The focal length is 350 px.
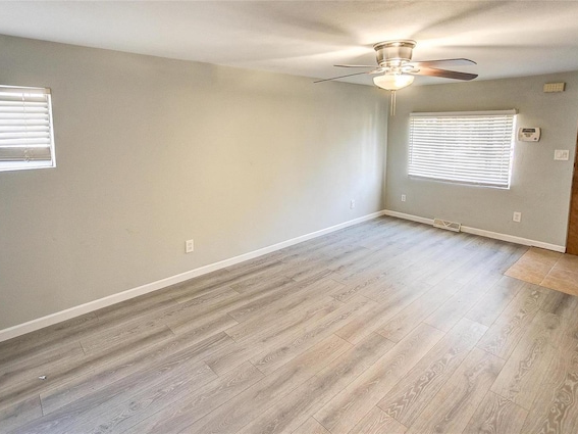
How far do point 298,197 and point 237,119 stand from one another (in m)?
1.37

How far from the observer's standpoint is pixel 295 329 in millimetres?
2742

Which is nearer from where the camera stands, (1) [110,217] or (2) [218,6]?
(2) [218,6]

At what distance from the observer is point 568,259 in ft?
13.7

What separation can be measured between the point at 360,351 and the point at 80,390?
183 cm

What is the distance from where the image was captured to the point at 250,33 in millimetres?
2320

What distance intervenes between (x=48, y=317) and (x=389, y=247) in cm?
376

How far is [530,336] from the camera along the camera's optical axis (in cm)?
264

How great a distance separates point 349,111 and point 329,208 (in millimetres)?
1449

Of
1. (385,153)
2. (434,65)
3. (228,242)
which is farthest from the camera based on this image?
(385,153)

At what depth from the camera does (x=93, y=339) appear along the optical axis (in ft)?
8.46

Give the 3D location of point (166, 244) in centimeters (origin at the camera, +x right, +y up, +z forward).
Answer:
(-121, -27, 339)

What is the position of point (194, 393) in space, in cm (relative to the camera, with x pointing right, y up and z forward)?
(-57, -106, 207)

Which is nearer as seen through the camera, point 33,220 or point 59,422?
point 59,422

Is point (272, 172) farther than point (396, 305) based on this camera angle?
Yes

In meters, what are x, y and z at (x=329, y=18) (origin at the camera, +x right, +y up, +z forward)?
(0.24, 1.16, 2.03)

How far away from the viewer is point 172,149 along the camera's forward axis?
3280 mm

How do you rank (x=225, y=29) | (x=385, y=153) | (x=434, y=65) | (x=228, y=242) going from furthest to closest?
1. (x=385, y=153)
2. (x=228, y=242)
3. (x=434, y=65)
4. (x=225, y=29)

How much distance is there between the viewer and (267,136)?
4.08 metres

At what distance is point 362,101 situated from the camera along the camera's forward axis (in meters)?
5.28

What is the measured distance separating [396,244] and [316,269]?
1.38 meters

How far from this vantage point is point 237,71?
3.63 m

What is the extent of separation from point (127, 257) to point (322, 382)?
2.06 metres
